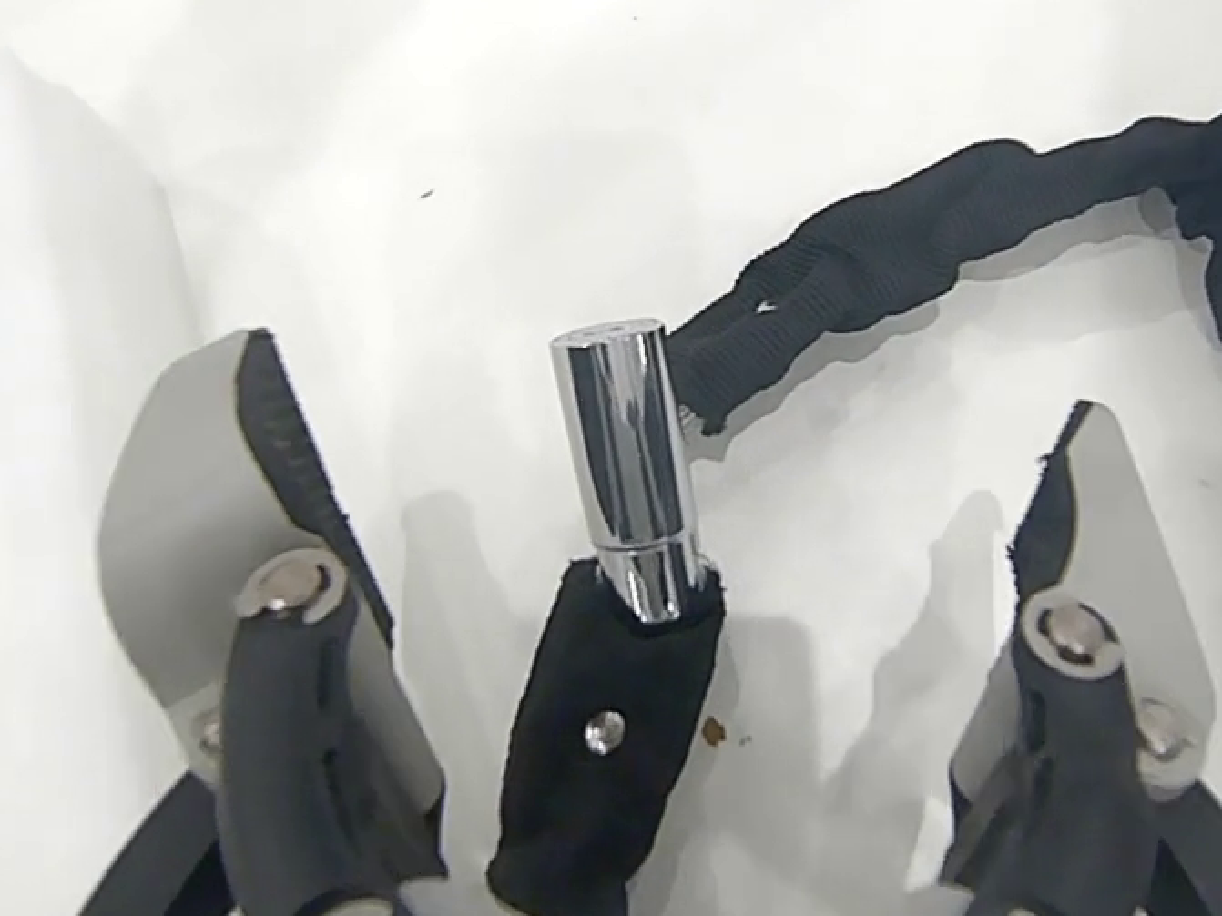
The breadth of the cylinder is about 0.017 meters.
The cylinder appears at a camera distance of 0.137 meters.
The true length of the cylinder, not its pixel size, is 0.050 meters.
